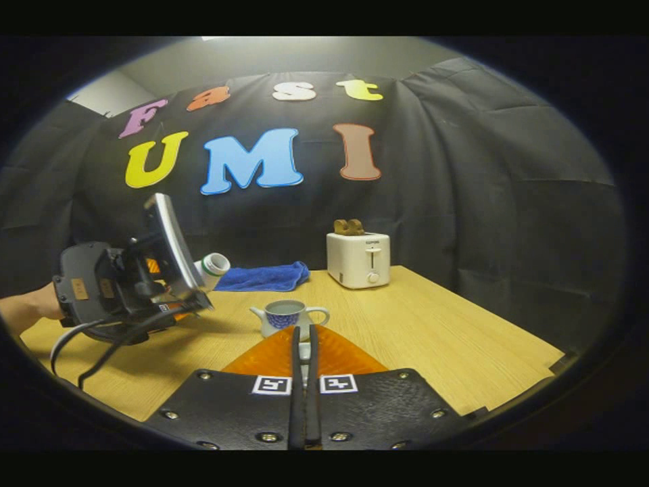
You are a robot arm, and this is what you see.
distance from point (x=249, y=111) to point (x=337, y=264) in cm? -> 75
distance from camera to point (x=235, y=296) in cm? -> 48
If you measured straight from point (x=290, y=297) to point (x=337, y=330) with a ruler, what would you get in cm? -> 19
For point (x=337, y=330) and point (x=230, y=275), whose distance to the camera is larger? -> point (x=230, y=275)
